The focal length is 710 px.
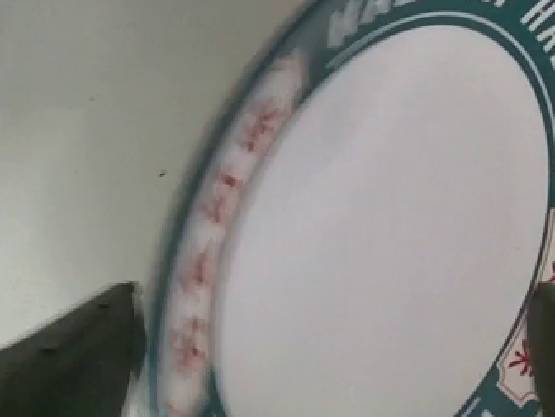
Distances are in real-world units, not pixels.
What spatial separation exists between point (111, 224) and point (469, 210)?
0.125 metres

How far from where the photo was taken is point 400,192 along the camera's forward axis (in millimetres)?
237

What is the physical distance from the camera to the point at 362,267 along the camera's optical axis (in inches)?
9.41

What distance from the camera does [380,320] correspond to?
24.8 cm

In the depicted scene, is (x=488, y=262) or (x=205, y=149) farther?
(x=488, y=262)

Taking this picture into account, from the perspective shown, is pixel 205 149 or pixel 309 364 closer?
pixel 205 149

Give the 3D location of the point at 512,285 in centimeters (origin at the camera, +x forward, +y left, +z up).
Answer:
(26.8, -9.2, -3.0)

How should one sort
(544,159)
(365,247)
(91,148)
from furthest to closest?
(544,159), (365,247), (91,148)

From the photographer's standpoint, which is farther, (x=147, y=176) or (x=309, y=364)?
(x=309, y=364)

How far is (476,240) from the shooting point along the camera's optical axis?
256mm

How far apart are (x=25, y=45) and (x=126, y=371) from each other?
0.088m

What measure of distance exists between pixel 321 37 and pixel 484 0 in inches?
2.35

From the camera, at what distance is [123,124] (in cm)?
19.6

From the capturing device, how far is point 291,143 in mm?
217

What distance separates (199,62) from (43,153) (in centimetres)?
4.8

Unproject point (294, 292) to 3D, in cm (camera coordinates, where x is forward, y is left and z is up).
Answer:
(23.2, -0.6, -2.7)

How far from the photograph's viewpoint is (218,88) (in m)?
0.204

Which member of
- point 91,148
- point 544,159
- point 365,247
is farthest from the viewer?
point 544,159

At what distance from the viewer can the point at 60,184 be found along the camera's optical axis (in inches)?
7.64

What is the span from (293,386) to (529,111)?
128mm

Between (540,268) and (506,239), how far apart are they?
0.023 metres

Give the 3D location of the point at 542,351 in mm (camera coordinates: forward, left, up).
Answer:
(136, -52, -28)

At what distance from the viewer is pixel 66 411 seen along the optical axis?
0.113 m
